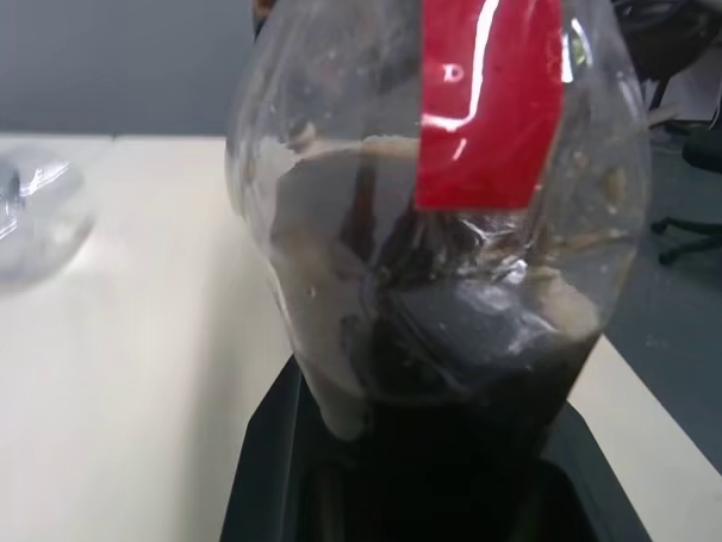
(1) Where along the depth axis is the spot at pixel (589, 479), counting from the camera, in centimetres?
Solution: 6.2 centimetres
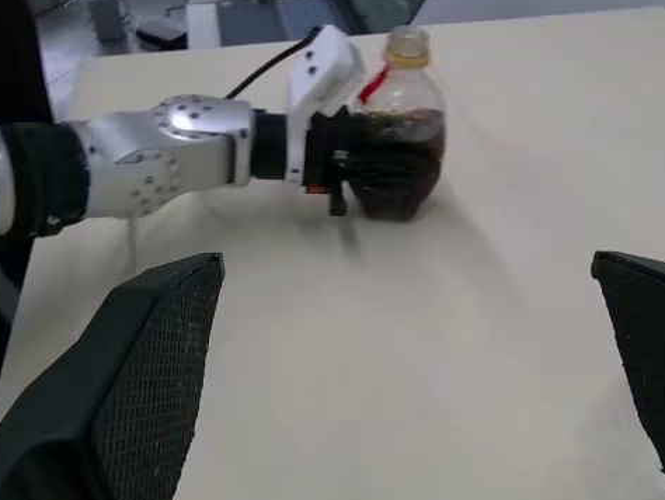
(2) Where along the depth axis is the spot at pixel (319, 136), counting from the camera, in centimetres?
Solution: 37.4 centimetres
